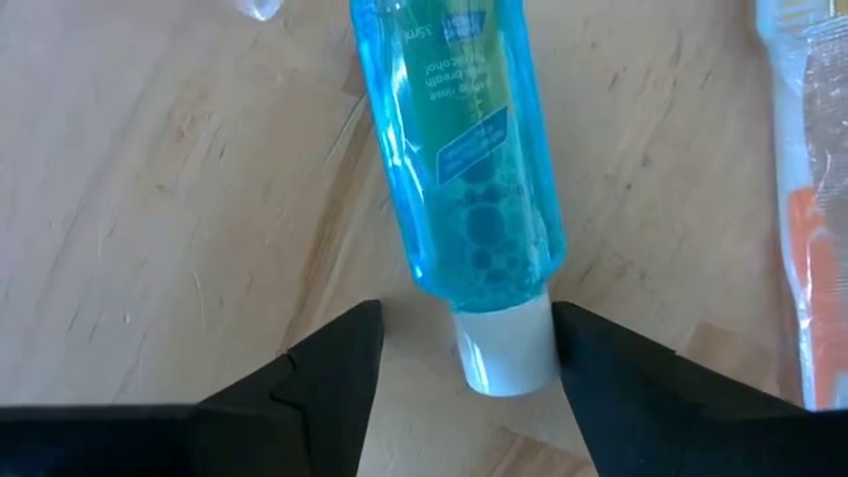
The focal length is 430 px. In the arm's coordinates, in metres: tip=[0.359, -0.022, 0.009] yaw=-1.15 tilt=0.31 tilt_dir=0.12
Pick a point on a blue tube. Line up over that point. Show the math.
Blue tube: pixel (467, 172)
Going straight down, the gripper lands at: (467, 318)
Error right in the picture ≈ -0.003 m
Error up in the picture ≈ 0.035 m
Picture right, in the arm's axes = (cos(yaw), sin(yaw)) = (cos(-1.15), sin(-1.15)) = (0.408, -0.913)
Picture up, in the arm's axes = (-sin(yaw), cos(yaw)) = (0.913, 0.408)
Move = error right × picture right + error up × picture up = -0.003 × (0.408, -0.913) + 0.035 × (0.913, 0.408) = (0.031, 0.017) m
New position = tip + move = (0.359, -0.022) + (0.031, 0.017) = (0.390, -0.005) m
Distance to move = √(0.031² + 0.017²) = 0.035 m
Lined up to begin with (within 0.02 m)? 0.035 ≥ 0.02, so no
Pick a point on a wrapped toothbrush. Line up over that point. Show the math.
Wrapped toothbrush: pixel (808, 211)
Going straight down, the gripper lands at: (467, 318)
Error right in the picture ≈ 0.101 m
Error up in the picture ≈ 0.027 m
Picture right, in the arm's axes = (cos(yaw), sin(yaw)) = (cos(-1.15), sin(-1.15)) = (0.408, -0.913)
Picture up, in the arm's axes = (-sin(yaw), cos(yaw)) = (0.913, 0.408)
Move = error right × picture right + error up × picture up = 0.101 × (0.408, -0.913) + 0.027 × (0.913, 0.408) = (0.066, -0.081) m
New position = tip + move = (0.359, -0.022) + (0.066, -0.081) = (0.425, -0.103) m
Distance to move = √(0.066² + (-0.081)²) = 0.104 m
Lined up to begin with (within 0.02 m)? 0.104 ≥ 0.02, so no
